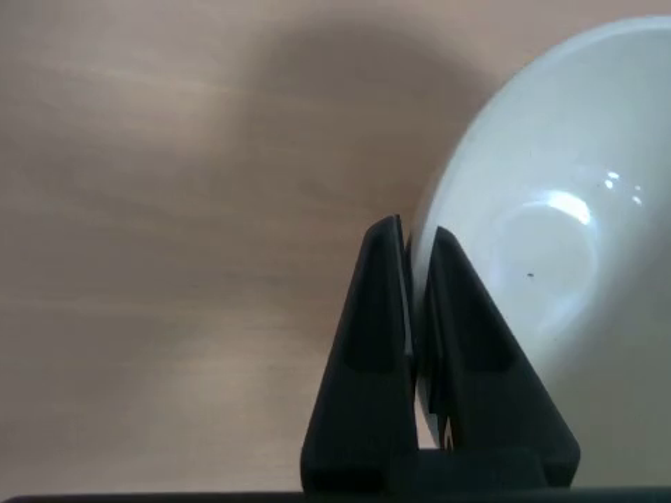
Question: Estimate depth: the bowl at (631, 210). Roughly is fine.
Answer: roughly 150mm

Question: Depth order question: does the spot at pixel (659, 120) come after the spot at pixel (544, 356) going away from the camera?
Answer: no

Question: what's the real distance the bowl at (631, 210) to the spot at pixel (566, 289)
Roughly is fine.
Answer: roughly 35mm

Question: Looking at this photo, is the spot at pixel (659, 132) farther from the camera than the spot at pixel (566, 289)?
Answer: no

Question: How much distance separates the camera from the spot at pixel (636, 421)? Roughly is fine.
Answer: roughly 139mm

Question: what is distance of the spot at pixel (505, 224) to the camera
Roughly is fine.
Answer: roughly 152mm

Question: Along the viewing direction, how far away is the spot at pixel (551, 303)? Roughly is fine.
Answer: roughly 159mm

